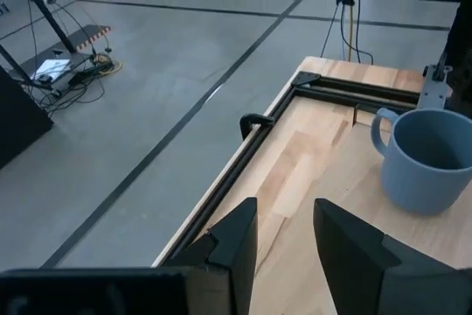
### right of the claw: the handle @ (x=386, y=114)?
Yes.

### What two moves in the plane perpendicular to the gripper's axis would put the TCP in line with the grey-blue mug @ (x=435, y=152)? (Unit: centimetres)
18.7 cm to the right; 4.5 cm down.

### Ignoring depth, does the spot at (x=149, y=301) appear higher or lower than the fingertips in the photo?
Lower.

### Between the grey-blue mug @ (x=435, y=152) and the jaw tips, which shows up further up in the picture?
The grey-blue mug @ (x=435, y=152).

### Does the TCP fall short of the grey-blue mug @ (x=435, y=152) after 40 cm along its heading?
No.

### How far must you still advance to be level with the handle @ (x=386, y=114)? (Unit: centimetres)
Approximately 22.8 cm.

